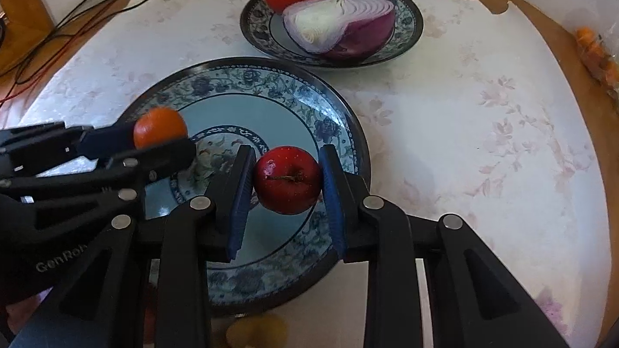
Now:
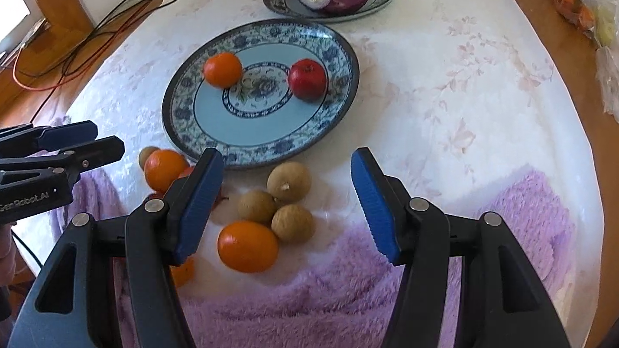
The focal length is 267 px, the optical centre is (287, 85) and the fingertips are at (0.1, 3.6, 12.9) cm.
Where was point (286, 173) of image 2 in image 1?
[251, 332]
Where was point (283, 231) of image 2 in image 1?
out of view
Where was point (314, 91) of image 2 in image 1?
[298, 203]
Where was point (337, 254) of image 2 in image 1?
out of view
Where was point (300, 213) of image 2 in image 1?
out of view
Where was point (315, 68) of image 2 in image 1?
[302, 163]
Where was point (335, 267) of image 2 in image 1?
out of view
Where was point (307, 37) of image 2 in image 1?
[295, 94]
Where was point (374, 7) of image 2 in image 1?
[390, 52]
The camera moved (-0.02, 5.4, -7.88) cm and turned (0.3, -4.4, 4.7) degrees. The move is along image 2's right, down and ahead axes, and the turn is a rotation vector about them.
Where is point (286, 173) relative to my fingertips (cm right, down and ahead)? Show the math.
Same point in image 1: (251, 332)
Lens distortion: too large to triangulate
Depth ≈ 15.1 cm
Right of the camera ≈ 0.0 cm
Down from the camera ≈ 5.2 cm
From the fingertips = (right, down, depth) - fingertips = (0.0, 5.2, 15.1) - (0.1, 3.6, 12.9) = (-0.1, 1.6, 2.2) cm
Between the fingers? no
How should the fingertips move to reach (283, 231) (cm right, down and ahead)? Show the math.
Same point in image 1: out of view, so can't triangulate
Depth ≈ 13.1 cm
Right of the camera ≈ -0.2 cm
Down from the camera ≈ 8.0 cm
From the fingertips = (right, down, depth) - fingertips = (-0.2, 8.0, 13.1) - (0.1, 3.6, 12.9) = (-0.3, 4.4, 0.2) cm
Between the fingers? no
